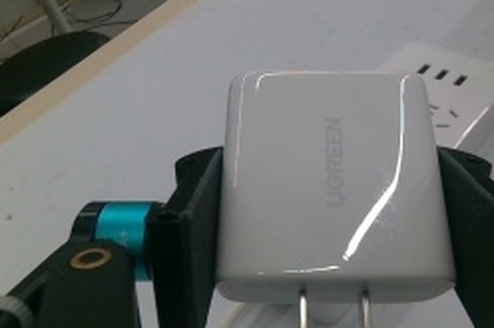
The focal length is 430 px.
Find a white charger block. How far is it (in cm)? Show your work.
Position in the image: (333, 233)
Edge pixels: (224, 187), (441, 187)
Apparent size = 441 − 224 = 217 px
True size ≈ 4.8 cm
Depth = focal length × true size / apparent size = 430 × 4.8 / 217 = 9.5 cm
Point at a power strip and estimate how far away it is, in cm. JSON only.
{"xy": [469, 82], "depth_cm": 29.4}
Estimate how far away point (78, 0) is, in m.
2.316
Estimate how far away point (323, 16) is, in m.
0.450
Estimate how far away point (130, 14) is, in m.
2.090
